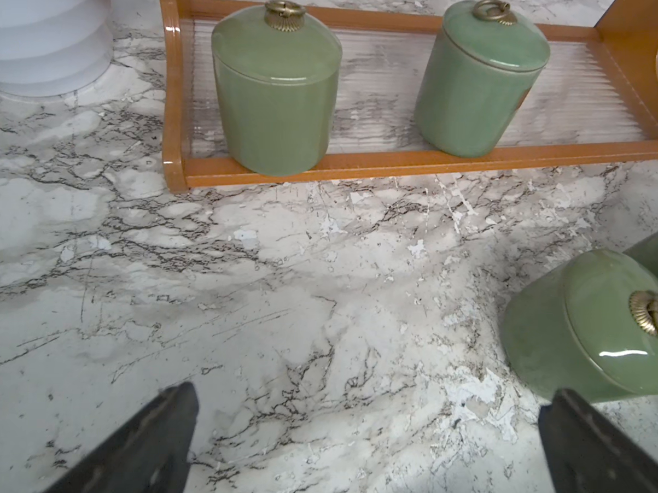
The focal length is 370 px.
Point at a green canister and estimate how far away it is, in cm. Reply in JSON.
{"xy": [278, 52], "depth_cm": 20.1}
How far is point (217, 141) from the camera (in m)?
0.281
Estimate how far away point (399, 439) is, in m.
0.217
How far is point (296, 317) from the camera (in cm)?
23.8
